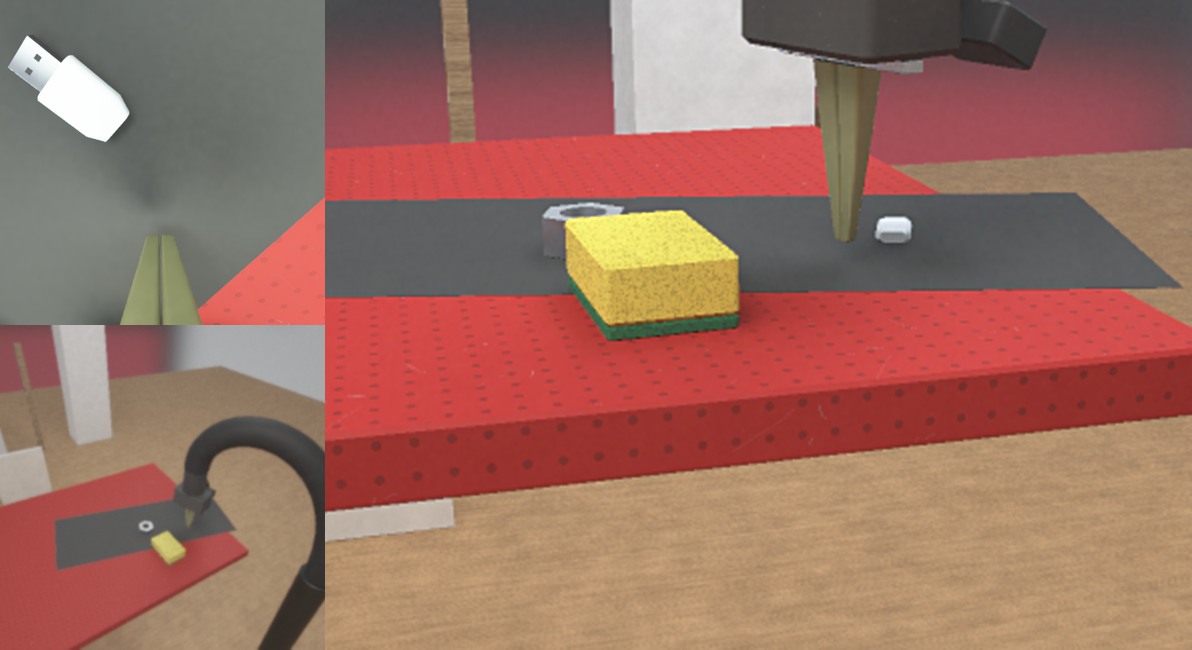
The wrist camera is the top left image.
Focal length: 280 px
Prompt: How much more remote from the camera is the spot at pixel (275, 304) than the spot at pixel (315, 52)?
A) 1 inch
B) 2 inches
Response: B)

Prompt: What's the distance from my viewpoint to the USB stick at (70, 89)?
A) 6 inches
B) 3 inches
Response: B)

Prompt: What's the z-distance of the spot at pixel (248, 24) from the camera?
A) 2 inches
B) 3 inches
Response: B)

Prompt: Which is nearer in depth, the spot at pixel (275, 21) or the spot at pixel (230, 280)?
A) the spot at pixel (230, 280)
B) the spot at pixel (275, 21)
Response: B)

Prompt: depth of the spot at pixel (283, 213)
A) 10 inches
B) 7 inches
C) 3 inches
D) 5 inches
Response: D)

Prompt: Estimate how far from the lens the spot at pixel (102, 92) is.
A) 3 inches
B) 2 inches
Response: A)

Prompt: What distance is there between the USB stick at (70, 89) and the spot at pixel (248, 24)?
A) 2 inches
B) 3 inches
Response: A)

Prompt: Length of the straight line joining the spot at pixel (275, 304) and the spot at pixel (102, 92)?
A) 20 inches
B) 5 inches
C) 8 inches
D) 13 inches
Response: B)

